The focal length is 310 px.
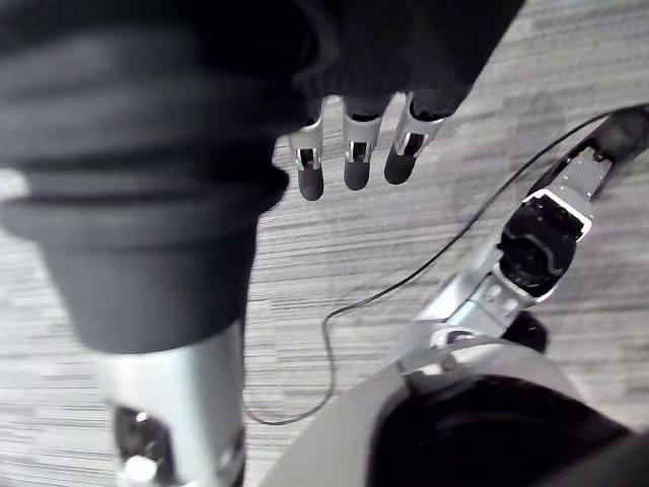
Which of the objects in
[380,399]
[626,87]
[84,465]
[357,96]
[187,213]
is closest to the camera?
[187,213]

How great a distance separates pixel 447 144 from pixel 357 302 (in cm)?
32.2

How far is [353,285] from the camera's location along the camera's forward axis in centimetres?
57.3

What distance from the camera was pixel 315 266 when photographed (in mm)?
589

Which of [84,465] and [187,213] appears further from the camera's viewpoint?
[84,465]

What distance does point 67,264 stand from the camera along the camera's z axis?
1.96 inches

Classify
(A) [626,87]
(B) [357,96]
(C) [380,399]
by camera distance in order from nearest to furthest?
(B) [357,96] < (C) [380,399] < (A) [626,87]

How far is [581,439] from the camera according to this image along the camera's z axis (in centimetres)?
9.7

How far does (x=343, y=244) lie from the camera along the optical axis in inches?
22.59

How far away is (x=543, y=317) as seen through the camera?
501mm

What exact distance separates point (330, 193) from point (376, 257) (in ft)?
0.490

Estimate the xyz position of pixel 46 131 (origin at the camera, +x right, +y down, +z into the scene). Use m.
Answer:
(-0.036, -0.016, 0.040)

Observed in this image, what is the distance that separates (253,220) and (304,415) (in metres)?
0.640

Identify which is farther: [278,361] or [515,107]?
[278,361]

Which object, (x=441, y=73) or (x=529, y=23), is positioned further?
(x=529, y=23)

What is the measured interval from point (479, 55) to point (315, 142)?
0.085 meters

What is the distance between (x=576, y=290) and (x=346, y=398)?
1.865 ft

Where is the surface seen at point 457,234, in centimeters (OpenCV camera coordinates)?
(24.4, -3.4, 52.6)

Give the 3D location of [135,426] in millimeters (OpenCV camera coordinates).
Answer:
(-38, 37, 64)

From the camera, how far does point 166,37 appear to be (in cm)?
3.5

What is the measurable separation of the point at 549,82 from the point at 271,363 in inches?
27.61

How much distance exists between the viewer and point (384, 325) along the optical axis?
561mm

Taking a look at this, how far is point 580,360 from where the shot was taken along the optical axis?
48.9cm
